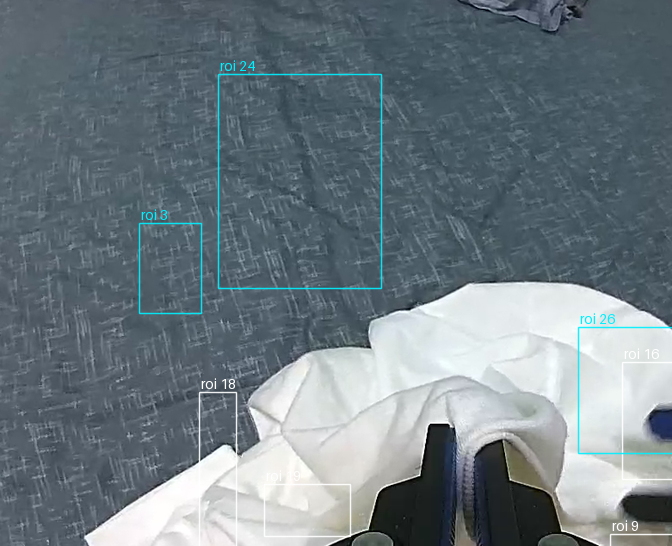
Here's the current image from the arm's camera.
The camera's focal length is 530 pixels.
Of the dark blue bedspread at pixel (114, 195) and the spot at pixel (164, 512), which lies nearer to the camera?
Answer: The spot at pixel (164, 512)
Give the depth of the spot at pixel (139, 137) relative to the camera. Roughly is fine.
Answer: 0.42 m
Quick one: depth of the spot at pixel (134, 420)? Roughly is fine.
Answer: 0.30 m
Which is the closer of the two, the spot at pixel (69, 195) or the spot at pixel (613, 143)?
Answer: The spot at pixel (69, 195)
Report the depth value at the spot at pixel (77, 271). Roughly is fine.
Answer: 0.35 m
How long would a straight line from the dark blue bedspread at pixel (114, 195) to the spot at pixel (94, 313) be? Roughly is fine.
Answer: 0.10 m
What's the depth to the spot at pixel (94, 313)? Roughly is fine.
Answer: 0.33 m
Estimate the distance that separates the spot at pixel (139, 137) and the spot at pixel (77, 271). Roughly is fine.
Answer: 0.13 m
